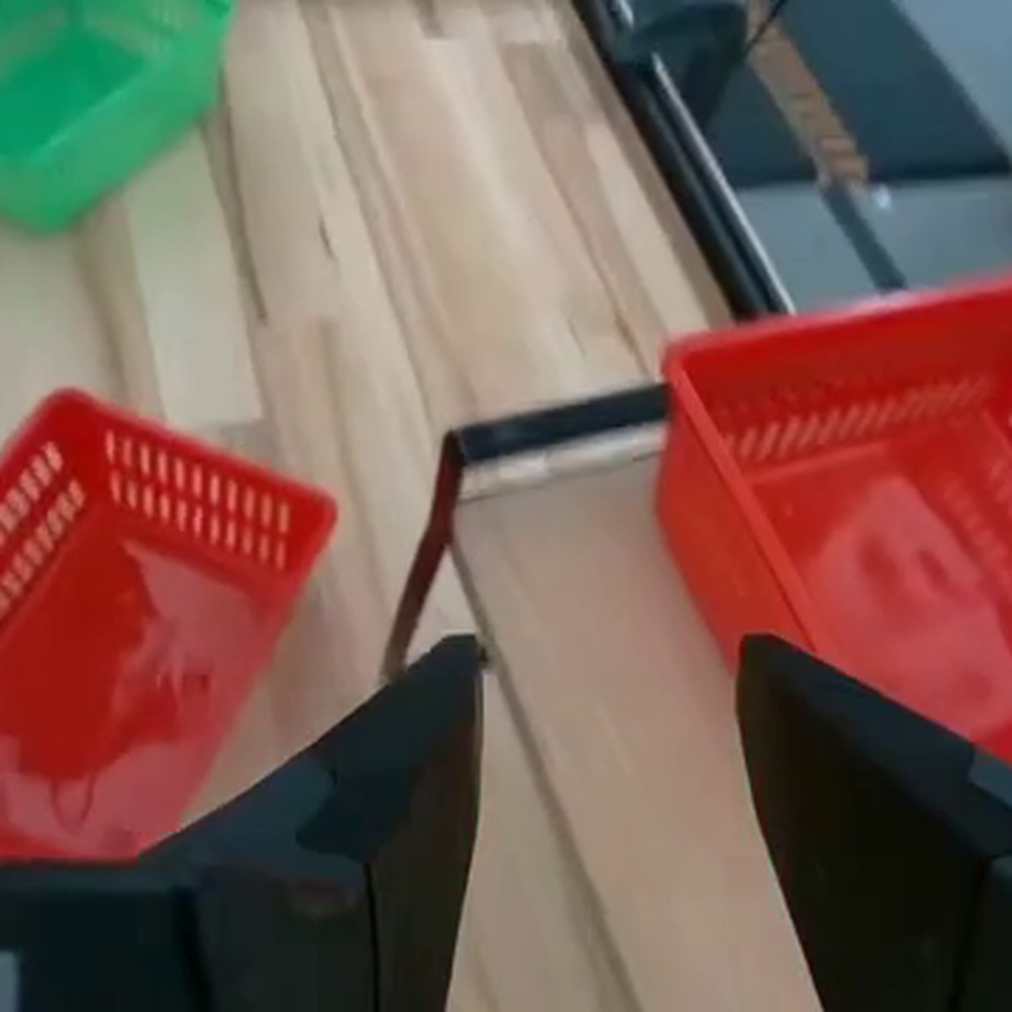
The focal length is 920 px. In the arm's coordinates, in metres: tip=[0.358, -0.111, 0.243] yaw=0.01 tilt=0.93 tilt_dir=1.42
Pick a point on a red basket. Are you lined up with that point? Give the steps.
Red basket: pixel (9, 726)
Going straight down, the gripper lands at: (420, 935)
Offset right in the picture: about -0.151 m
Offset up in the picture: about 0.063 m
Picture right, in the arm's axes = (cos(yaw), sin(yaw)) = (cos(0.01), sin(0.01)) = (1.000, 0.010)
Picture up, in the arm's axes = (-sin(yaw), cos(yaw)) = (-0.010, 1.000)
Move = offset right * picture right + offset up * picture up = -0.151 * (1.000, 0.010) + 0.063 * (-0.010, 1.000) = (-0.152, 0.061) m
New position = tip + move = (0.358, -0.111) + (-0.152, 0.061) = (0.206, -0.050) m
Length of the move = sqrt((-0.152)^2 + 0.061^2) = 0.164 m
Lined up (within 0.02 m)? 0.164 >= 0.02, so no
